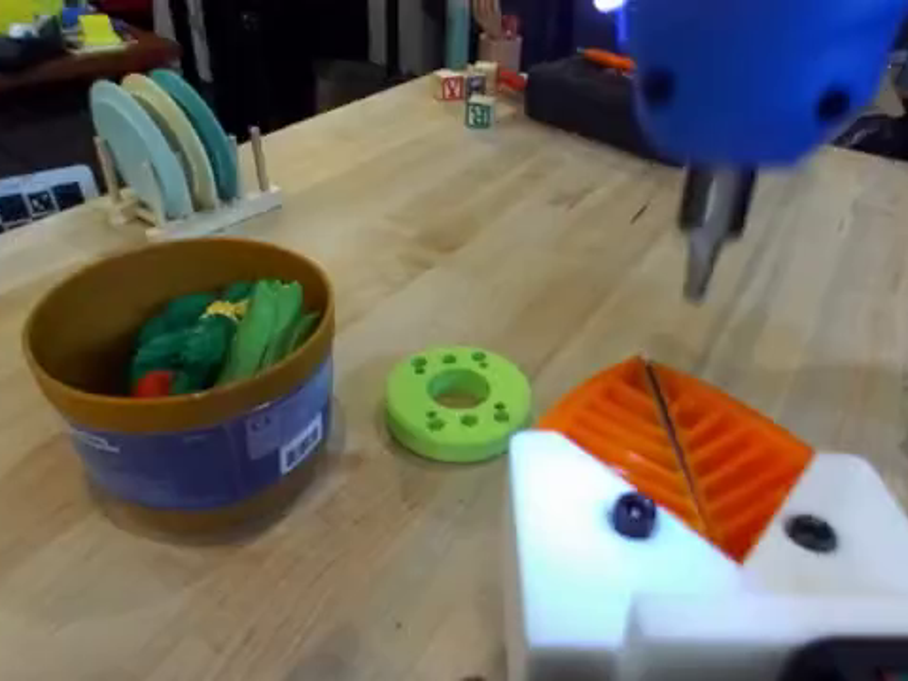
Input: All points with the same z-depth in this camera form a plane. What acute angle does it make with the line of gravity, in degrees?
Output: about 36 degrees
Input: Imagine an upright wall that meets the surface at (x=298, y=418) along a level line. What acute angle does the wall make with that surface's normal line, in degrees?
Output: about 87 degrees
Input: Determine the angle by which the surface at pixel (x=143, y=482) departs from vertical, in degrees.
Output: about 6 degrees
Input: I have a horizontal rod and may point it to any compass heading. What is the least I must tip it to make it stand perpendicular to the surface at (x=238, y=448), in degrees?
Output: about 3 degrees
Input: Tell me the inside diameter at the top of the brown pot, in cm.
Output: about 13.5 cm
